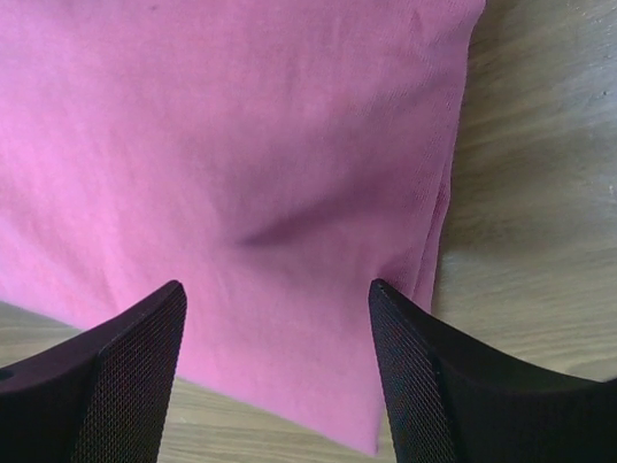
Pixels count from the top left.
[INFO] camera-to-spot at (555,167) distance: 13.2 centimeters
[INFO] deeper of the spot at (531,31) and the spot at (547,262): the spot at (547,262)
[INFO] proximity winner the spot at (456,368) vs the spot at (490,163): the spot at (456,368)
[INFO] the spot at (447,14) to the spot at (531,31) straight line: 2.5 centimeters
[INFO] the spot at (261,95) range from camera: 13.1 centimeters
